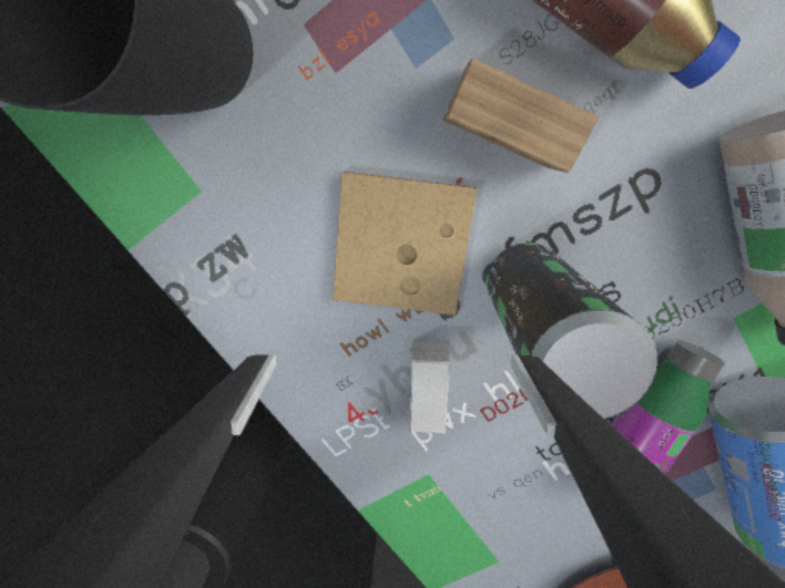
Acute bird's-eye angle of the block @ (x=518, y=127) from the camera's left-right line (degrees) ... 23
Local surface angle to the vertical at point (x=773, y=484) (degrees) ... 53
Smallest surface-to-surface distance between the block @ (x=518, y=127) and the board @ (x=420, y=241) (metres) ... 0.03
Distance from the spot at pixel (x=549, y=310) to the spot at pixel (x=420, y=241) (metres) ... 0.12
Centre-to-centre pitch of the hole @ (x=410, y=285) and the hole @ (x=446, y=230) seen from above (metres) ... 0.05
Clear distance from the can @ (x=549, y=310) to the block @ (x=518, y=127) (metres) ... 0.05
